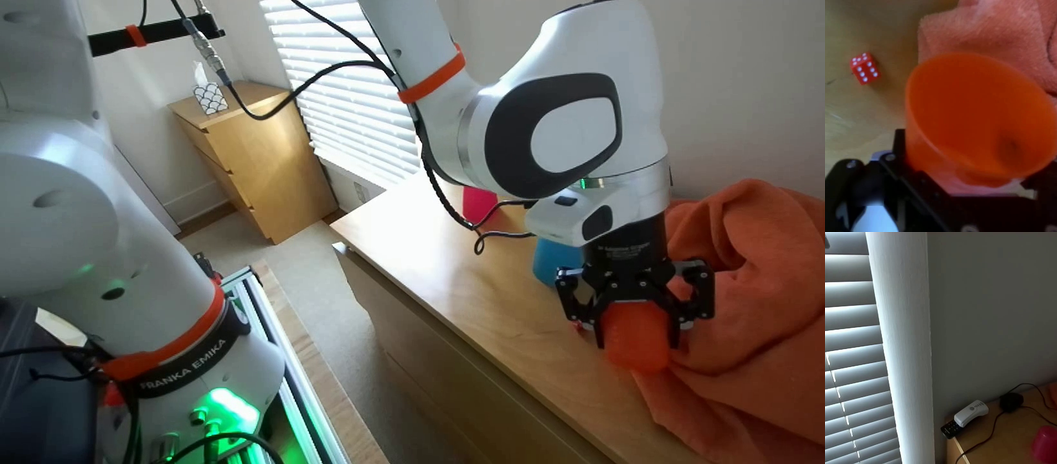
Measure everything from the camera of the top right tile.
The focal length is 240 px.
What distance is pixel (x=1054, y=51) from the camera at? Roughly is fine.
approx. 167 mm
What distance is pixel (x=983, y=61) from the camera at? Roughly is fine.
approx. 143 mm
What distance is pixel (x=1055, y=202) from the camera at? Roughly is fine.
approx. 89 mm
What distance is pixel (x=870, y=50) from the camera at? Roughly is fine.
approx. 157 mm
What distance is pixel (x=917, y=9) from the camera at? Roughly is fine.
approx. 155 mm
